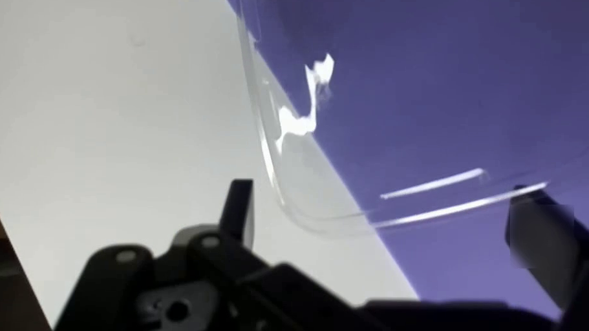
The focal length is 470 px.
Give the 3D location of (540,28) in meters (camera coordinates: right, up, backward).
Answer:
(0.097, 0.054, -0.185)

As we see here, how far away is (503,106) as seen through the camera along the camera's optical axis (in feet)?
0.635

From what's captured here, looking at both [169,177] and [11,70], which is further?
[11,70]

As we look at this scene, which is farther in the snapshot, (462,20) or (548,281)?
(462,20)

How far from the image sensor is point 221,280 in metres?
0.102

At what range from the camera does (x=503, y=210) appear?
197 mm

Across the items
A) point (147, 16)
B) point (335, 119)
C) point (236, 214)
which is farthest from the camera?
point (147, 16)

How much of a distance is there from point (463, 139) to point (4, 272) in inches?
25.20

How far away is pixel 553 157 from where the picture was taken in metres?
0.186

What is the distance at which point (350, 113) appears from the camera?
22.7cm

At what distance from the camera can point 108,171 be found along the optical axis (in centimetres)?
31.7

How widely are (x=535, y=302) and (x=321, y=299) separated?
0.469ft

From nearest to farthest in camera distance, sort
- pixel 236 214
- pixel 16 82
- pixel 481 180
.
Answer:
pixel 236 214 < pixel 481 180 < pixel 16 82

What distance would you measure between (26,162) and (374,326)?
0.358 meters

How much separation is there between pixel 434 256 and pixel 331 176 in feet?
0.198

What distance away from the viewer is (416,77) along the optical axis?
0.210 meters

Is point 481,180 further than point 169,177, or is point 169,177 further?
point 169,177

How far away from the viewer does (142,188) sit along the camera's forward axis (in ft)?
0.991

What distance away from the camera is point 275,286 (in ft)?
0.305

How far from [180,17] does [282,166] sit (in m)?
0.111

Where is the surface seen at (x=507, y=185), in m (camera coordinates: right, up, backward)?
(0.087, -0.008, -0.195)

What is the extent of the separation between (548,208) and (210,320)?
100mm

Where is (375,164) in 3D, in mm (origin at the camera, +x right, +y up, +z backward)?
(38, 0, -223)
